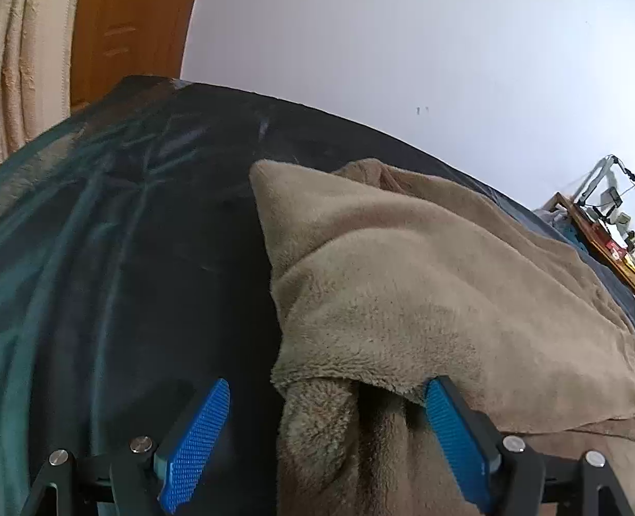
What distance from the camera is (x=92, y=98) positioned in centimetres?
81.8

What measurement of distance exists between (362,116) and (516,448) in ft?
4.95

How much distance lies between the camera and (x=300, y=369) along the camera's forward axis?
0.10 m

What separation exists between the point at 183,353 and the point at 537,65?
1.71 meters

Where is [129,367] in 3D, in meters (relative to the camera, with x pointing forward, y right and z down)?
(0.125, -0.091, 0.050)

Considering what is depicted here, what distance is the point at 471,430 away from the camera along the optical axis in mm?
69

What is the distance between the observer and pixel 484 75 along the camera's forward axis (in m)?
1.12

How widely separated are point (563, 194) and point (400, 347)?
2.01 m

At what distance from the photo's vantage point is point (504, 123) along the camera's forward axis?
4.144ft

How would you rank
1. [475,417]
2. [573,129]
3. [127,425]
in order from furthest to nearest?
[573,129]
[127,425]
[475,417]

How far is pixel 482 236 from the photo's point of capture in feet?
0.62

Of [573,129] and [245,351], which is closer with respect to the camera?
[245,351]

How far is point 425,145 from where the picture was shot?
1421mm

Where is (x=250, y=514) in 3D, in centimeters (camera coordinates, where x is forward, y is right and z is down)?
(9.5, -2.9, 10.4)

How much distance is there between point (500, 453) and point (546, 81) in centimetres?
172.3

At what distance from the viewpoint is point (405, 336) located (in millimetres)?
106

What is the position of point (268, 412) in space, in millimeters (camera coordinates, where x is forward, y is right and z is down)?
(132, -23, 71)

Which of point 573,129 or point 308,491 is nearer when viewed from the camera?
point 308,491

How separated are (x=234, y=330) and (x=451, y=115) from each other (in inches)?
59.24

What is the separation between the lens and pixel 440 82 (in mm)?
1189

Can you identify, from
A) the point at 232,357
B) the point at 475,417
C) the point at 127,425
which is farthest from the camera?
the point at 232,357

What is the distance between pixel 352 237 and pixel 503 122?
1592 mm

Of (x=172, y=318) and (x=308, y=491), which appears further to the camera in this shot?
(x=172, y=318)
